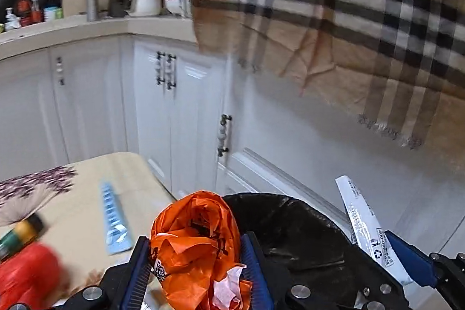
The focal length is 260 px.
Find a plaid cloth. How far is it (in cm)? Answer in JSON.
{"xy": [337, 18], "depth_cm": 28.1}
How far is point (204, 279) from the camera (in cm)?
9.3
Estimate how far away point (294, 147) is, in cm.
50.6
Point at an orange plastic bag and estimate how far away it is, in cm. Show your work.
Pixel: (195, 235)
Edge pixels: (154, 272), (239, 252)
Apparent size = sqrt((239 - 154)**2 + (272 - 252)**2) = 87 px
Physical size ~ 3.5 cm
Depth = focal length * physical size / apparent size = 260 * 3.5 / 87 = 10.5 cm
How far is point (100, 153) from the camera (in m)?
1.176
